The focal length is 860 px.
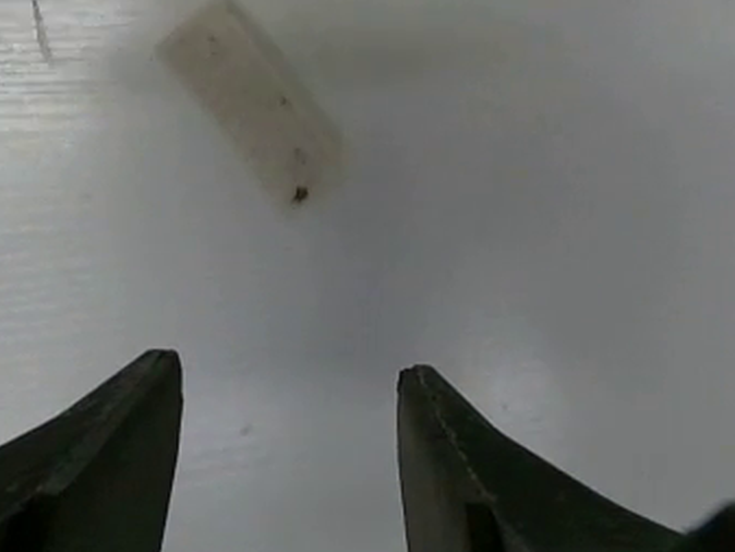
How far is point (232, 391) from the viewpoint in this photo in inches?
9.66

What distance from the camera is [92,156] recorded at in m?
0.22

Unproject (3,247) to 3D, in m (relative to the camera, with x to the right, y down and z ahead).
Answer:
(-0.096, -0.008, 0.221)

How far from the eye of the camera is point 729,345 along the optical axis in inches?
10.78

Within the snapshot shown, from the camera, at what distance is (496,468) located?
0.09 metres

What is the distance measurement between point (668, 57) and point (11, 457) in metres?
0.21

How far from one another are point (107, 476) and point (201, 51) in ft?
0.44

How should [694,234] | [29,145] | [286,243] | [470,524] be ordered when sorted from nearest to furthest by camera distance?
[470,524] → [29,145] → [286,243] → [694,234]

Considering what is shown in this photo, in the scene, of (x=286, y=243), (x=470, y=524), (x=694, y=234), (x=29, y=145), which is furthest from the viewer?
(x=694, y=234)

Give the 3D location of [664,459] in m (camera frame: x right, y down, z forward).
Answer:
(0.096, 0.059, 0.282)

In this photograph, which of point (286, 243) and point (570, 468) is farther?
point (570, 468)

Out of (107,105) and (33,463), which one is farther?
(107,105)

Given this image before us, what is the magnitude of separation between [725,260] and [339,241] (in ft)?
0.39

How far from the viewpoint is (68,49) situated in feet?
0.69

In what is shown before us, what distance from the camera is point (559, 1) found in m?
0.23

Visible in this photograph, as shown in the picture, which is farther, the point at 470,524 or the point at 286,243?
the point at 286,243

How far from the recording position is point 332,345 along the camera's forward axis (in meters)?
0.25

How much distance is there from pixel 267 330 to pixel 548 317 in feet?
0.28

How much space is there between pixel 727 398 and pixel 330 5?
0.576ft

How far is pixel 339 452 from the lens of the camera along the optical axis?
0.848ft

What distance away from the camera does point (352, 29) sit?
0.729 feet

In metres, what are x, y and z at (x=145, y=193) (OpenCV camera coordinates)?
(-0.059, -0.022, 0.224)

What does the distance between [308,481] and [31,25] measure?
0.15 meters
